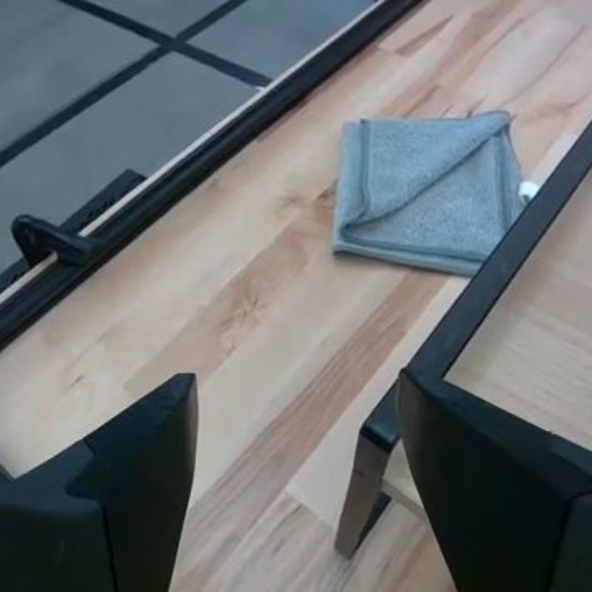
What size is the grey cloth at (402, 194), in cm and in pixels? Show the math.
Physical size ~ 14.7 cm
Opposite edges: (336, 194), (517, 194)
Size in pixels = 517 - 336 = 181 px
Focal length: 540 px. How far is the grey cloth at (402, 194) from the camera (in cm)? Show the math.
Depth = focal length * physical size / size in pixels = 540 * 14.7 / 181 = 43.9 cm
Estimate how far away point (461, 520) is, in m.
0.080
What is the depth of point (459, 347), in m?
0.170
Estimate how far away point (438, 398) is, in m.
0.088
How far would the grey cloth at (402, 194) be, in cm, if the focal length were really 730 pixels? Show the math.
Depth = focal length * physical size / size in pixels = 730 * 14.7 / 181 = 59.3 cm
